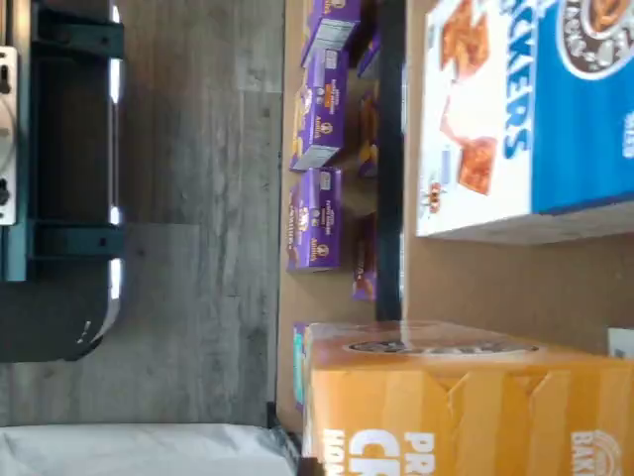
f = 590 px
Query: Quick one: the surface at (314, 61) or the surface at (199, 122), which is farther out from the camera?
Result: the surface at (199, 122)
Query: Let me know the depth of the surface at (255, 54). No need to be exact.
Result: about 1105 millimetres
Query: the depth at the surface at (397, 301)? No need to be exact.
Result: about 384 millimetres
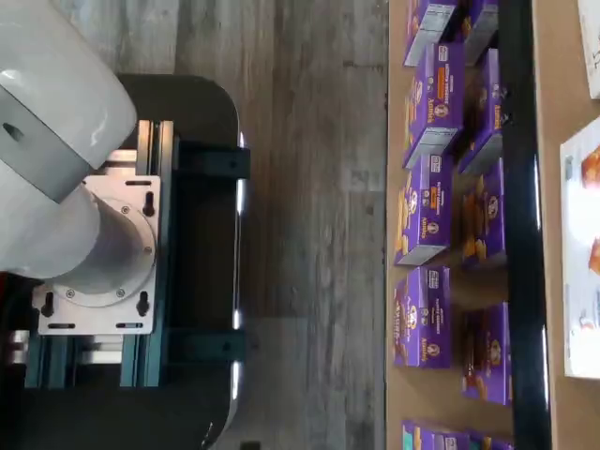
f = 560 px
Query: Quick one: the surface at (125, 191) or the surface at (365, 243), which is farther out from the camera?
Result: the surface at (365, 243)
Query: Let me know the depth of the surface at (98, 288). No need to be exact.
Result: about 615 millimetres
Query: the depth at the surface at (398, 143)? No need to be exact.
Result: about 1057 millimetres
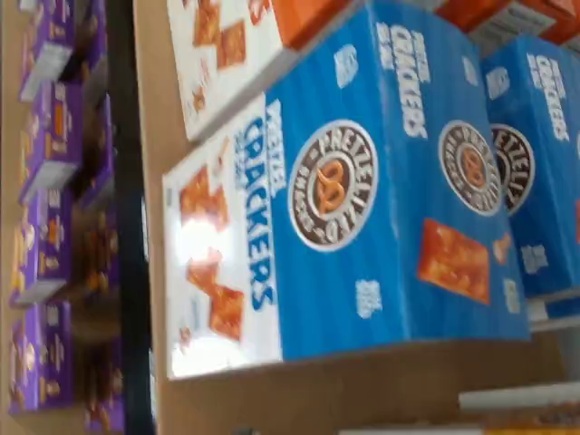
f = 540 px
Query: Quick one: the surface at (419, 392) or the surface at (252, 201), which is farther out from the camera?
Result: the surface at (419, 392)
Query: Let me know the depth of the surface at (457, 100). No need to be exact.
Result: about 236 millimetres
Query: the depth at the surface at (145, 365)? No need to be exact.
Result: about 369 millimetres
